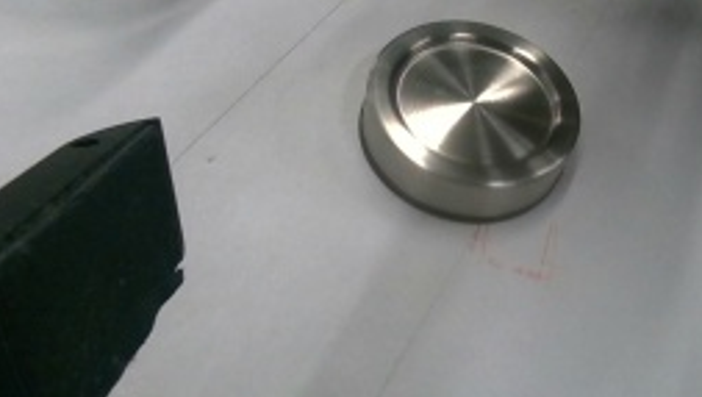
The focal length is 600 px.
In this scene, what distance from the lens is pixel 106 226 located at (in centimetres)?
7.3

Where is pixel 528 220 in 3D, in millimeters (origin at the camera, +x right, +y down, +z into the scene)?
(58, 7, 193)

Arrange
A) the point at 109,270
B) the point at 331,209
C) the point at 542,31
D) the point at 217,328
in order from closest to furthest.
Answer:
the point at 109,270 → the point at 217,328 → the point at 331,209 → the point at 542,31

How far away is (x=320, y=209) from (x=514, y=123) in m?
0.068

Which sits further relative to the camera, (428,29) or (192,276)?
(428,29)

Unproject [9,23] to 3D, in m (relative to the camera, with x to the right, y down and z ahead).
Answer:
(-0.116, -0.060, 0.226)

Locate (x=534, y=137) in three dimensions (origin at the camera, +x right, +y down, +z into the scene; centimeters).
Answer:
(5.9, -2.0, 18.9)

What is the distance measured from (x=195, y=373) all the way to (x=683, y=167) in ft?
0.584

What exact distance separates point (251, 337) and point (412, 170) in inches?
2.61

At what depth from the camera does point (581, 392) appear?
16.3 cm

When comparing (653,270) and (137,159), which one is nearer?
(137,159)

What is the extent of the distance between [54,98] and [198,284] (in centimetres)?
8.4

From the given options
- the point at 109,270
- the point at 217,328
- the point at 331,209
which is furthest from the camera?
the point at 331,209

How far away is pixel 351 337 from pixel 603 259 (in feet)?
0.278

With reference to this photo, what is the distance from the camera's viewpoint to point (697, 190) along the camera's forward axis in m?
0.203

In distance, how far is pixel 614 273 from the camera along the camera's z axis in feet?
0.601

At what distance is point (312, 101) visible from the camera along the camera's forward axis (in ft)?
0.703

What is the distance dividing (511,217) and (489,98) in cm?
4.0

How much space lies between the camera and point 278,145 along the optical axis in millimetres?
203

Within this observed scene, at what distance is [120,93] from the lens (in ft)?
0.695

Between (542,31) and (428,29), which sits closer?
(428,29)

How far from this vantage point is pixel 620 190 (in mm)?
201

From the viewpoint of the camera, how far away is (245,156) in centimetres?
20.0
